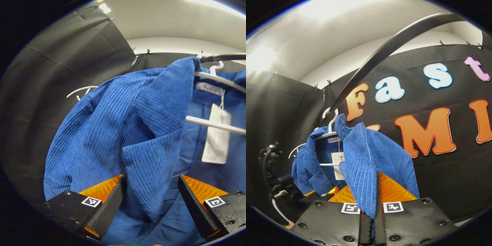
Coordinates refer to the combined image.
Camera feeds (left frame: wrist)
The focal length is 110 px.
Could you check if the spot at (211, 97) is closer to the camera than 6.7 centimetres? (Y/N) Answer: N
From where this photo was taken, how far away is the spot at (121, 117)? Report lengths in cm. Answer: Approx. 13.1 centimetres
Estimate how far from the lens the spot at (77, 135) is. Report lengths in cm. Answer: Approx. 15.2 centimetres
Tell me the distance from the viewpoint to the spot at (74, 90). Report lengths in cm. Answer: Approx. 62.3 centimetres
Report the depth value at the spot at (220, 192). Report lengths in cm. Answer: Approx. 5.2 centimetres
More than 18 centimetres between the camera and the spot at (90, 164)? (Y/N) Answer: N
